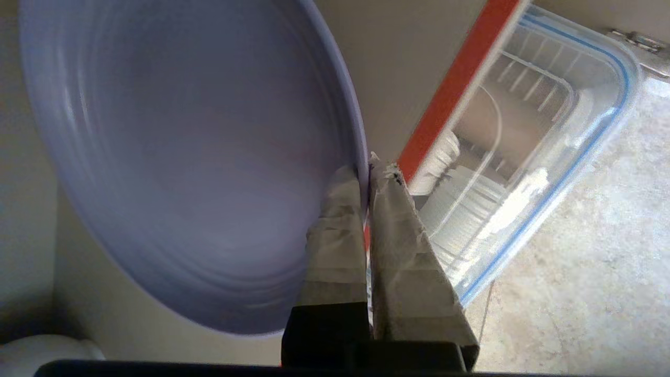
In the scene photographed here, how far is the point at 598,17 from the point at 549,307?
481mm

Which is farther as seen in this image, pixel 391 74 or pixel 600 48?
pixel 600 48

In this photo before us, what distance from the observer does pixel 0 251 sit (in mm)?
292

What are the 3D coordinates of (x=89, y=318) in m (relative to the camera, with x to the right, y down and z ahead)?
(-0.248, 0.129, 0.333)

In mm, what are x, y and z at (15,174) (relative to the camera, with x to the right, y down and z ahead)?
(-263, -13, 273)

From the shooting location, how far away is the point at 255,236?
0.172 m

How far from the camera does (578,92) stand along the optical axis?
26.1cm

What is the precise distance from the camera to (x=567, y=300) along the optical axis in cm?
57.2

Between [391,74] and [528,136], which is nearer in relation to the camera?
[391,74]

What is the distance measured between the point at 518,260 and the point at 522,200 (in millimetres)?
368

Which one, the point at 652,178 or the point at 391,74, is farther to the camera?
the point at 652,178

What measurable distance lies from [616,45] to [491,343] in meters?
0.588

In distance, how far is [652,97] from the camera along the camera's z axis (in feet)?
1.545

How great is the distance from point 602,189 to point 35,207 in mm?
717

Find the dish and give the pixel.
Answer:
(183, 157)

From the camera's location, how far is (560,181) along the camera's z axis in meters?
0.275

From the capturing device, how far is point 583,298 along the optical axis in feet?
1.831

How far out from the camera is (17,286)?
31.8 cm
